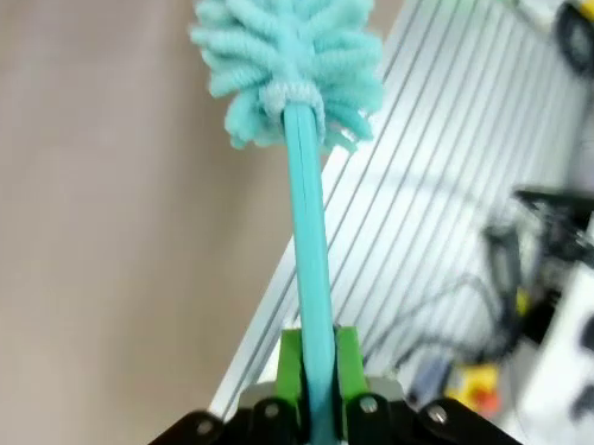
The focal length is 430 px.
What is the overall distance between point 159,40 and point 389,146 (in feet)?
1.132

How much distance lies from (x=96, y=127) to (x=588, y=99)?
846mm

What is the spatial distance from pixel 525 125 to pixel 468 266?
26.1 centimetres

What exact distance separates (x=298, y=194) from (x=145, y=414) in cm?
35.4

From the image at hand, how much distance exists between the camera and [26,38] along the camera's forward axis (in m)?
0.302

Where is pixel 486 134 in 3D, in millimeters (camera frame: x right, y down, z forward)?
(298, -139, 625)

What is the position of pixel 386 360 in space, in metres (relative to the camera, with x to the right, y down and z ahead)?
(0.132, 0.201, 0.600)

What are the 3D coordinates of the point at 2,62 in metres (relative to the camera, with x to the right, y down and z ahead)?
(-0.257, -0.142, 0.298)

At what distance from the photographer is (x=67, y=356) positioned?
0.350m

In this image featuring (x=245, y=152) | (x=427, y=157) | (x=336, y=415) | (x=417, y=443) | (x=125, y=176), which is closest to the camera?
(x=417, y=443)

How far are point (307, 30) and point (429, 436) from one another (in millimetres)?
122

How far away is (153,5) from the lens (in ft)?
1.094

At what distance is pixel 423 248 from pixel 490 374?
0.782ft

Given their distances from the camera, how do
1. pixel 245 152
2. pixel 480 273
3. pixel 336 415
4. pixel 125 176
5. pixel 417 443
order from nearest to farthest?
pixel 417 443 < pixel 336 415 < pixel 125 176 < pixel 245 152 < pixel 480 273

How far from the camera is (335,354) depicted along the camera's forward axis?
126 millimetres

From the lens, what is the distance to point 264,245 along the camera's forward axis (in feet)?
1.303

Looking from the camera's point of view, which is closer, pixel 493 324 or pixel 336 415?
pixel 336 415

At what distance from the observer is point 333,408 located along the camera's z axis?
11.9 cm

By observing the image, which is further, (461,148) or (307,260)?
(461,148)

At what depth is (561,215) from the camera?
0.579m

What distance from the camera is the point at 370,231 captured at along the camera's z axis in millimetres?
584

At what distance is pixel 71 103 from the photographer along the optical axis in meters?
0.325

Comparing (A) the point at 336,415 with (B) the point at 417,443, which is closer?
(B) the point at 417,443
